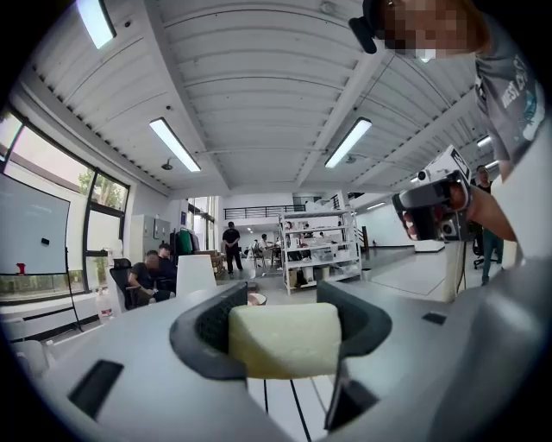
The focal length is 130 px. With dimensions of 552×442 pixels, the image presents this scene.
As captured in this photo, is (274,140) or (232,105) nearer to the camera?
(232,105)

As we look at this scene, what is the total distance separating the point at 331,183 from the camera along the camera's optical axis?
3828 millimetres

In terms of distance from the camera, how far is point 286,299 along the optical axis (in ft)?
8.03

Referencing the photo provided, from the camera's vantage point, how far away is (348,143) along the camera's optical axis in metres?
1.67

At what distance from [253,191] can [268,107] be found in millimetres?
2367

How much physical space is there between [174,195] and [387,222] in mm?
8848

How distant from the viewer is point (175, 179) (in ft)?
9.03

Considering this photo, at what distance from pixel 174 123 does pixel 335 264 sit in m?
4.53

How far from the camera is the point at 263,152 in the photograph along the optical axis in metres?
2.32

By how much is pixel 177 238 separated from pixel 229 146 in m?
2.95

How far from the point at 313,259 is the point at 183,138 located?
376.1cm

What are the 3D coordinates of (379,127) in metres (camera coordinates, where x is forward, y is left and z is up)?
(1.619, -1.729, 1.614)

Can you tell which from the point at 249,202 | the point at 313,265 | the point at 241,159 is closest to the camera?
the point at 241,159

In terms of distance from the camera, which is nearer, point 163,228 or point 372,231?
point 163,228

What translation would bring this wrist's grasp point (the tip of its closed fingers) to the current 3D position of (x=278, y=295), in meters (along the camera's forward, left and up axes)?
(2.573, 0.022, -1.631)

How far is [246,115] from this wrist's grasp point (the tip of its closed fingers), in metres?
2.08

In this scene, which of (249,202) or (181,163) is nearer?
(181,163)

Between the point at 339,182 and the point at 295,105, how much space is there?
3.03 meters

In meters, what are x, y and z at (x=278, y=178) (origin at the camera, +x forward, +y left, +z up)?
(3.432, 0.017, 1.154)

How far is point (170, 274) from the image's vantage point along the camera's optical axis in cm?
179.9

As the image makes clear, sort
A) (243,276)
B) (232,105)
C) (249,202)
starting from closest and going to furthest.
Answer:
(232,105) < (243,276) < (249,202)

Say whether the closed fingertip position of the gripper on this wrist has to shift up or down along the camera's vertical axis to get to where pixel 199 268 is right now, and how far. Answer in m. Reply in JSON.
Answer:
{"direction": "down", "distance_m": 0.105}

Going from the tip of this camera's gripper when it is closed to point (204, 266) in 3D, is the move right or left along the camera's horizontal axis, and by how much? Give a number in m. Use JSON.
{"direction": "left", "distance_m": 0.262}

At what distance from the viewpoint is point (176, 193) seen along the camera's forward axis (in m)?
3.23

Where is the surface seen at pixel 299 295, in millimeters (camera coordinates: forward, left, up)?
(2584, -455, -1633)

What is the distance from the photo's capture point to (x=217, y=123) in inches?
60.14

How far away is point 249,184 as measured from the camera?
3.57 m
